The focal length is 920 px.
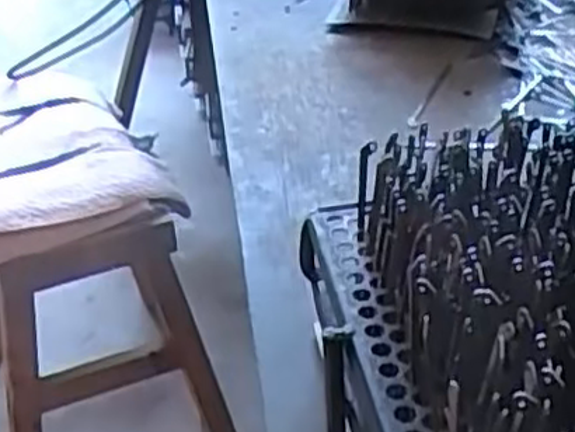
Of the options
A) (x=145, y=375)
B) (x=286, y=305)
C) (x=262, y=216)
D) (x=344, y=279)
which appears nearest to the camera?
(x=344, y=279)

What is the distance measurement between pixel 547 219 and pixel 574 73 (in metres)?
0.407

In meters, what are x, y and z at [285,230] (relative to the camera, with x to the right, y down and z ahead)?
(-0.001, 0.009, 0.535)

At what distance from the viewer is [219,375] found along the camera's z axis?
1.147 meters

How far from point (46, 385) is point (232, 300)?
0.925 ft

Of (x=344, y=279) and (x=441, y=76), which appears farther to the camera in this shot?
(x=441, y=76)

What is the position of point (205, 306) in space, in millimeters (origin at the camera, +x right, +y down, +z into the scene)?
(-107, 118, 1206)

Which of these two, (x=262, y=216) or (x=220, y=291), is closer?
(x=262, y=216)

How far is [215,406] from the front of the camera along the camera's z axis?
1.131m

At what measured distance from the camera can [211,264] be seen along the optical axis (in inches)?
47.95

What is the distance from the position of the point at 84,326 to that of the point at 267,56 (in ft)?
2.320

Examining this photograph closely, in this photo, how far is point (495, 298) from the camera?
30.2 cm

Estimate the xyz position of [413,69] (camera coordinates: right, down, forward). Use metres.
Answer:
(0.098, -0.114, 0.722)

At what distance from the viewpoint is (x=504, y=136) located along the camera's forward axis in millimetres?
412

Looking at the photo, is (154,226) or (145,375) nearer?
(154,226)

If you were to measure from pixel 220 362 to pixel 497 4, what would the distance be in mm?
578

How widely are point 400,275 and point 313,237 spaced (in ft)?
0.232

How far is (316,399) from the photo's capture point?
0.435m

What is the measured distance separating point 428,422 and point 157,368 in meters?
0.754

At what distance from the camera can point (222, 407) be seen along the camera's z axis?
115.4 cm

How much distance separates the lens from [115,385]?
1.026 meters

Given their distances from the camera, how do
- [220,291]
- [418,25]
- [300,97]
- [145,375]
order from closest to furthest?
1. [300,97]
2. [418,25]
3. [145,375]
4. [220,291]

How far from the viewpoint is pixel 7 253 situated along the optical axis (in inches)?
35.72
